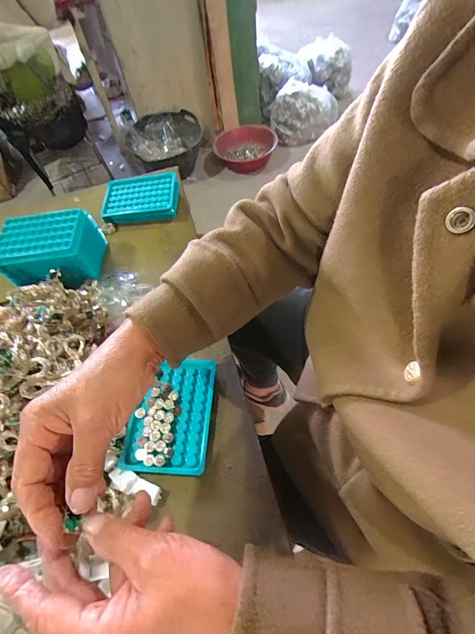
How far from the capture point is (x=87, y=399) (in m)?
0.21

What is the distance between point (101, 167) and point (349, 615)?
2123mm

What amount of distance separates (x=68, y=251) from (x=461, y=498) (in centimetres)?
48.0

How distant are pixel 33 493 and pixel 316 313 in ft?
0.83

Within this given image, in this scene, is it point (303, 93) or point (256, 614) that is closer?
point (256, 614)

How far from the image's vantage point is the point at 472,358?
178 mm

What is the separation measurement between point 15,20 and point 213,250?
61.14 inches

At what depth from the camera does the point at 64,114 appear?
4.860 feet

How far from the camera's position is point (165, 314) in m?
0.26

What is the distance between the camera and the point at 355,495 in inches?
13.44

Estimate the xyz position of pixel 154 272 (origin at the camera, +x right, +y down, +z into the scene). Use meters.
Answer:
(-0.131, -0.071, 0.504)

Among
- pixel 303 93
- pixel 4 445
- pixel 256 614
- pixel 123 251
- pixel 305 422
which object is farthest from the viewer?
pixel 303 93

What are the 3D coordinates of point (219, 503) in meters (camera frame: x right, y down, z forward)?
(-0.018, 0.186, 0.320)

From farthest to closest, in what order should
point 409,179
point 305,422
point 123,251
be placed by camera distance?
point 123,251 → point 305,422 → point 409,179

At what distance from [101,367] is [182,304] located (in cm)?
8.0

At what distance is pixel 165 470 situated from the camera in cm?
33.7

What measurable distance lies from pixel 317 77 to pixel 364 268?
7.107 feet

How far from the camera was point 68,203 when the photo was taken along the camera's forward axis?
6.620ft

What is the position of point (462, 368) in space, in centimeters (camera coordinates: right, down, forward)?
(12.9, 2.9, 18.4)

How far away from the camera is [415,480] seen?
0.17m

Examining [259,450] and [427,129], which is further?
[259,450]

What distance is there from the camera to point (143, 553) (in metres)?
0.18

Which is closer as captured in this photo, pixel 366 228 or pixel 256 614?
pixel 256 614
